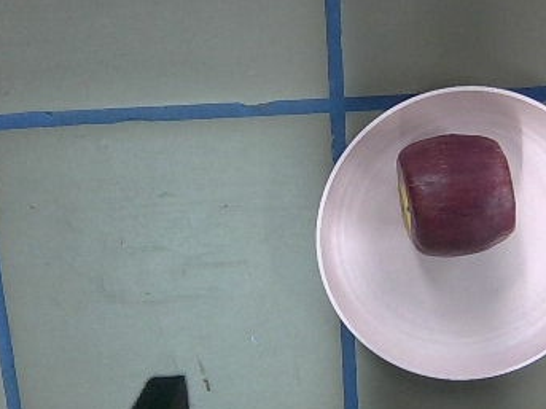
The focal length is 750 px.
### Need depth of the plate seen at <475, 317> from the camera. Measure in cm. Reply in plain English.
The plate seen at <475, 317> sits 52.4cm from the camera.

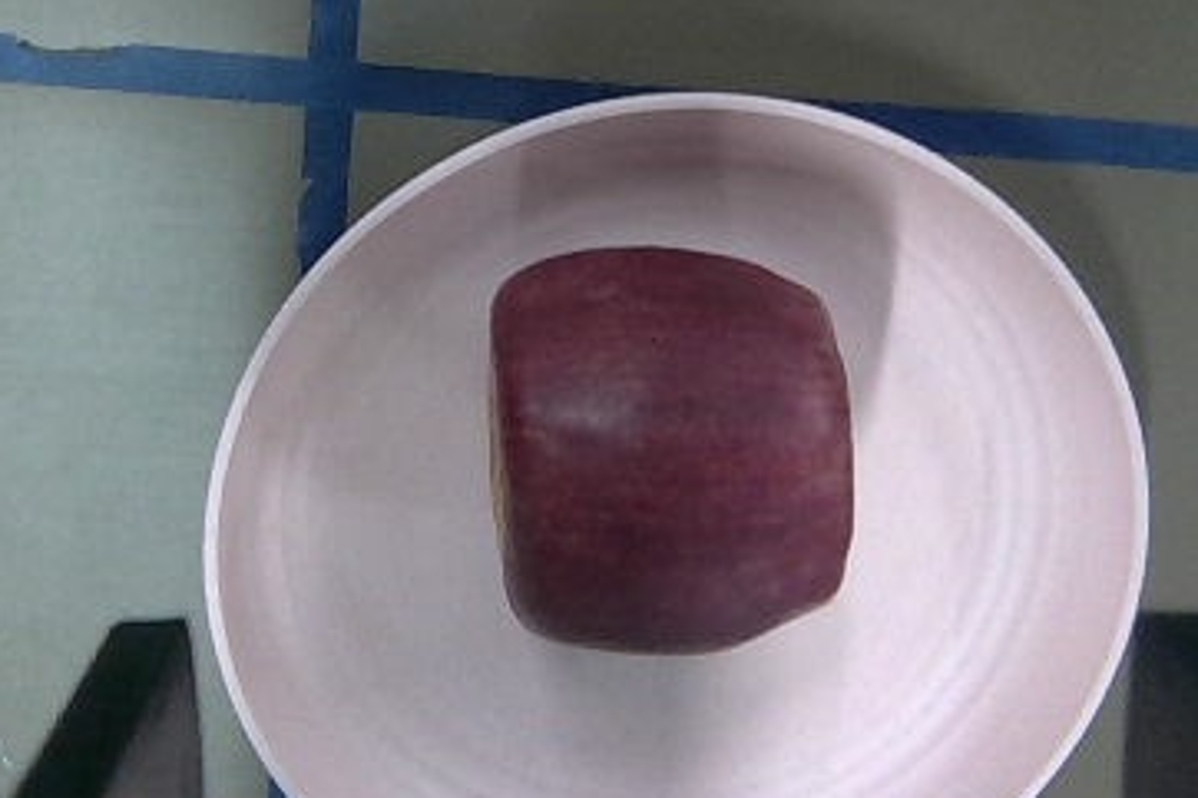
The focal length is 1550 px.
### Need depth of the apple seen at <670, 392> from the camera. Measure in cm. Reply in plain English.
The apple seen at <670, 392> sits 26.2cm from the camera.

